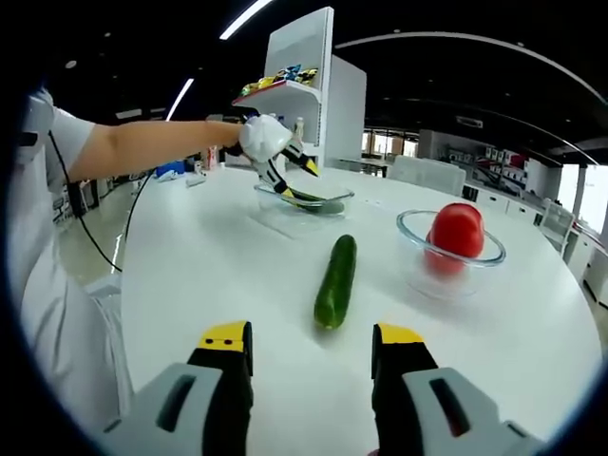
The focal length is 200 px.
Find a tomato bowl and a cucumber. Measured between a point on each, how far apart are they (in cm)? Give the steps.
Tomato bowl: pixel (442, 275), depth ~ 24.1 cm
Cucumber: pixel (332, 298), depth ~ 16.6 cm
Difference in the image plane ~ 16.7 cm
Depth difference = 24.1 - 16.6 = 7.5 cm
Straight-line distance = sqrt(difference in the image plane**2 + depth difference**2) = sqrt(16.7**2 + 7.5**2) = 18.3 cm
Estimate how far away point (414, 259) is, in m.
0.280
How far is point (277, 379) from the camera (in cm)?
11.5
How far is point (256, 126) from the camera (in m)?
0.263
